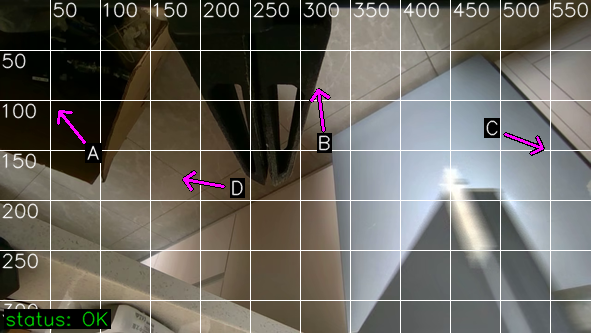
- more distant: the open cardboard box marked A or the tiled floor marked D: the tiled floor
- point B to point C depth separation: 16.6 in
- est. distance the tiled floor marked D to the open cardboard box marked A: 23.3 in
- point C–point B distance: 27.1 in
